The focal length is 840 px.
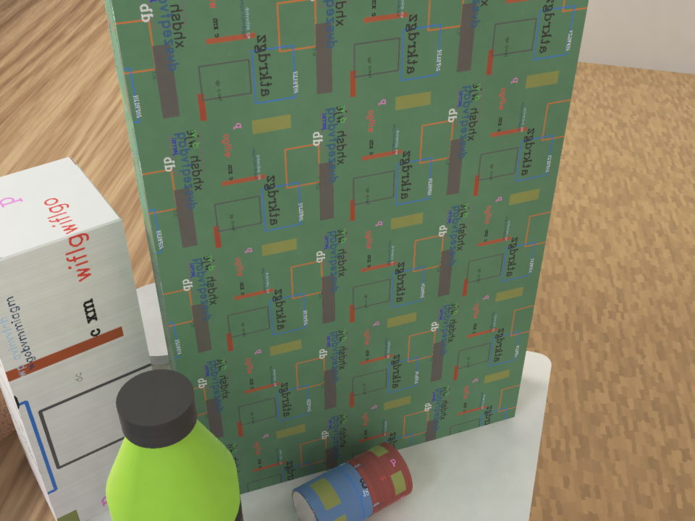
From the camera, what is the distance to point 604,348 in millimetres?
1787

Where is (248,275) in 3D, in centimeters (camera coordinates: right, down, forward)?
(-4.7, 0.7, 39.9)

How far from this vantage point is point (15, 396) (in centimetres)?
40.5

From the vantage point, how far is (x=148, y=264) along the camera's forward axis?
670mm

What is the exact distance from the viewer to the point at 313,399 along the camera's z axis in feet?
1.53

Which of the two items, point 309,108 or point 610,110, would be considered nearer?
point 309,108

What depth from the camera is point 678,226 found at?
84.48 inches

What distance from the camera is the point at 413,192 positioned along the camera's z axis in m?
0.40

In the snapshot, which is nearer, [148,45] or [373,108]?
[148,45]

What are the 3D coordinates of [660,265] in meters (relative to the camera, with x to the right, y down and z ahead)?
(0.754, 0.011, 2.017)

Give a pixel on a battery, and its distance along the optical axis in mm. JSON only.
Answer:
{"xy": [355, 487], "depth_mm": 460}

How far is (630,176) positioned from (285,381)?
2077mm

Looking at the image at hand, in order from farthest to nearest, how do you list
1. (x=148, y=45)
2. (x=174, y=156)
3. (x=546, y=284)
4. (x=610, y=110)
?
(x=610, y=110) → (x=546, y=284) → (x=174, y=156) → (x=148, y=45)

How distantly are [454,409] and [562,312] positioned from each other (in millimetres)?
1427

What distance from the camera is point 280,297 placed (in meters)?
0.41

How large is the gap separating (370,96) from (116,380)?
201 mm

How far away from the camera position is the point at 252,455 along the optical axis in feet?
1.56

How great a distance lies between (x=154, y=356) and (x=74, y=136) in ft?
1.25
